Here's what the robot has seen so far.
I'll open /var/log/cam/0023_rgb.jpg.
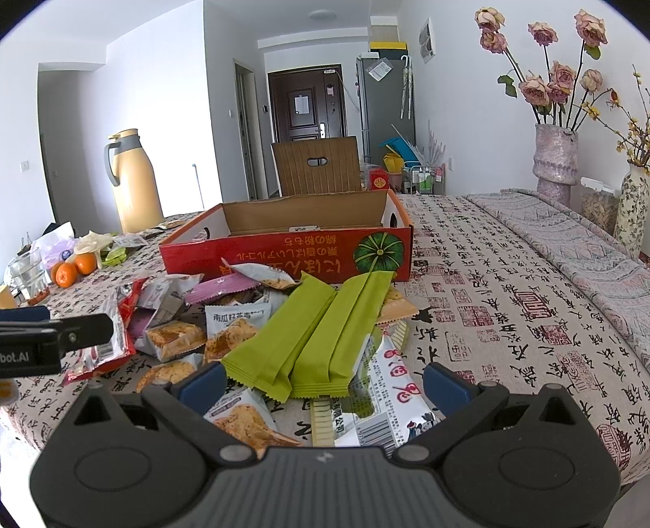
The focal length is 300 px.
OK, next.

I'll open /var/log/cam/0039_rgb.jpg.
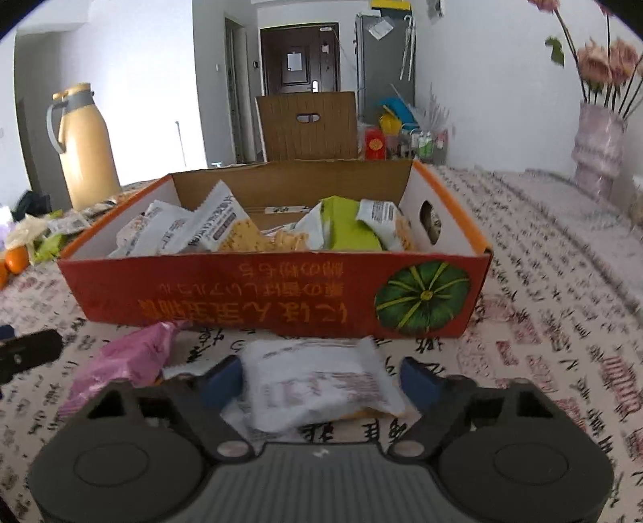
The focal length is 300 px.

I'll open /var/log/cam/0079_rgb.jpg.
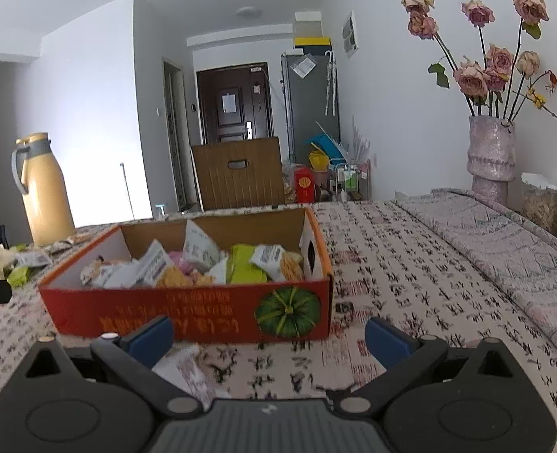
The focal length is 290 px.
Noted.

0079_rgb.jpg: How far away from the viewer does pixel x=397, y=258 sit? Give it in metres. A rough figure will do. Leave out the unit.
0.4
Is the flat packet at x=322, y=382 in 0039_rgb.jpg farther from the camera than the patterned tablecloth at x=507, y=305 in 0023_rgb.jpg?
No
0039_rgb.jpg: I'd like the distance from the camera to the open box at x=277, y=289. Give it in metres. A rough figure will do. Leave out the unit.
0.2
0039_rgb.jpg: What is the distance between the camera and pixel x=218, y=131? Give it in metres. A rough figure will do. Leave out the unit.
2.7
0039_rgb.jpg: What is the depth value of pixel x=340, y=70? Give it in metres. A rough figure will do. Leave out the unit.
3.6
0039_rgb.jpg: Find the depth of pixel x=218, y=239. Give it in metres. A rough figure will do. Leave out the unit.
0.2
